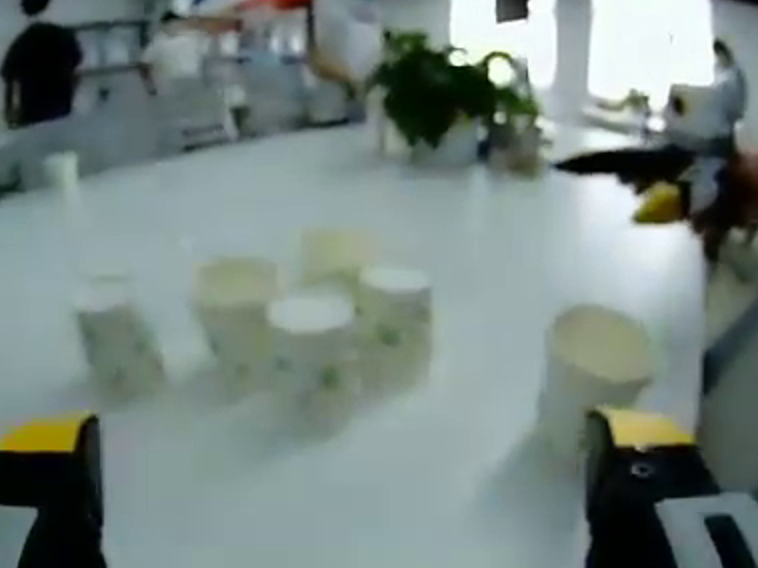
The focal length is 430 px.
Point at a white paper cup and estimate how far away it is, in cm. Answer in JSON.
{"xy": [393, 305], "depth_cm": 27.1}
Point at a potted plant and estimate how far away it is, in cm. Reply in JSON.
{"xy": [437, 101], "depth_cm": 81.1}
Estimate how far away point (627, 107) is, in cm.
316.3
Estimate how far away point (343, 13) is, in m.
1.502
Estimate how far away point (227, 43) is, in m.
5.097
